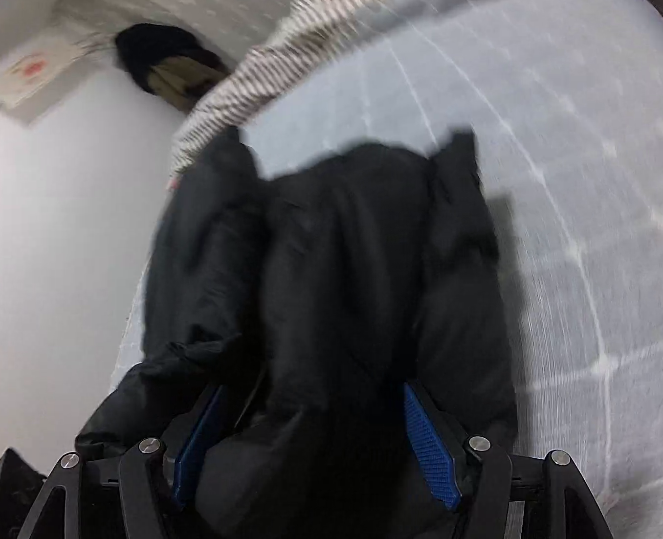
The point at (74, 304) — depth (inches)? Approximately 41.6 inches.
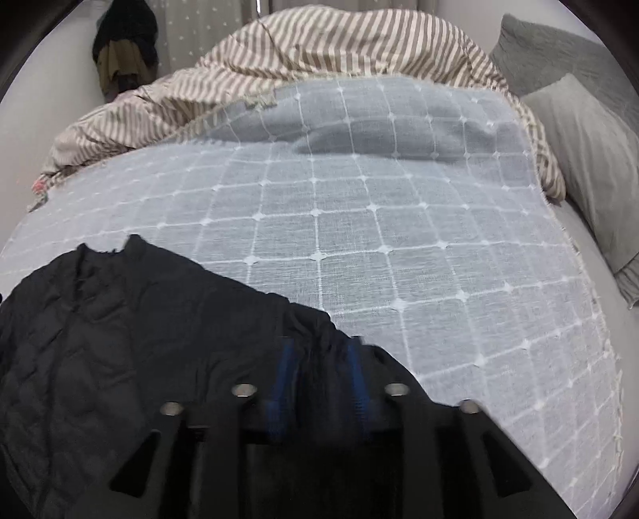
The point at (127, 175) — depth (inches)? Approximately 14.2 inches.
